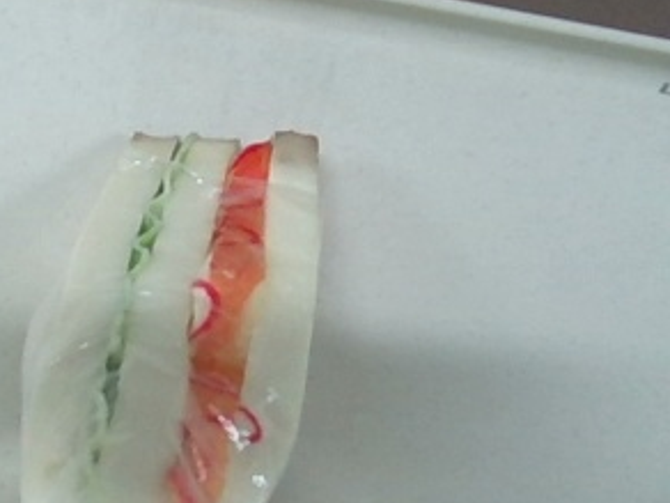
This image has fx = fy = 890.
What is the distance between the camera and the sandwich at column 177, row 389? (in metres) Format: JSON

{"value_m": 0.152}

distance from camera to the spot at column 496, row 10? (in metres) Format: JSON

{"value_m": 0.238}

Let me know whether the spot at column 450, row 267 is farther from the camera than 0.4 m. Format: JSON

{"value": false}

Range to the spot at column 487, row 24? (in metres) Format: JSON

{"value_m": 0.238}

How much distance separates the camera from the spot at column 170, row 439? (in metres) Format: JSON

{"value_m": 0.145}

